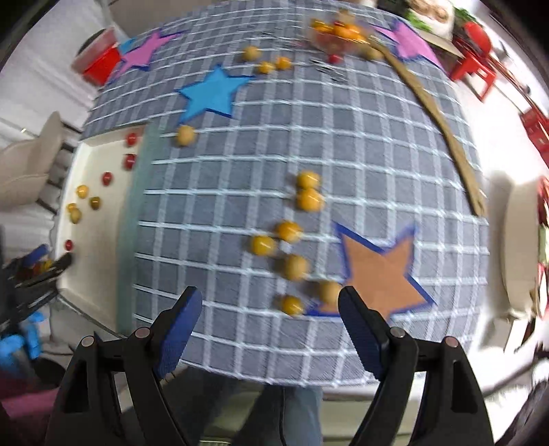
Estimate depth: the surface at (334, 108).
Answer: 22.6 centimetres
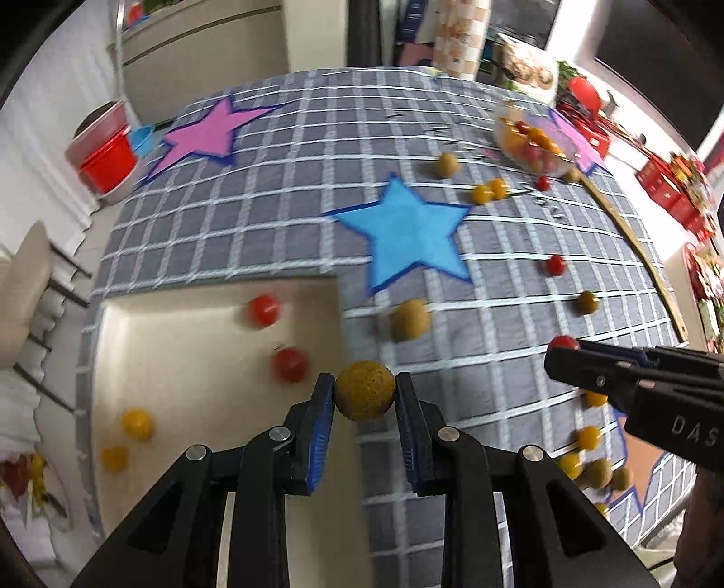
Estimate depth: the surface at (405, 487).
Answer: 15.0 centimetres
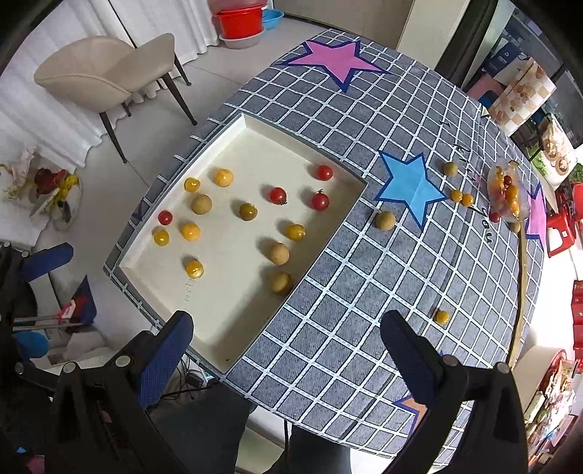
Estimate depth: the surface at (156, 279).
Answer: 27.2 centimetres
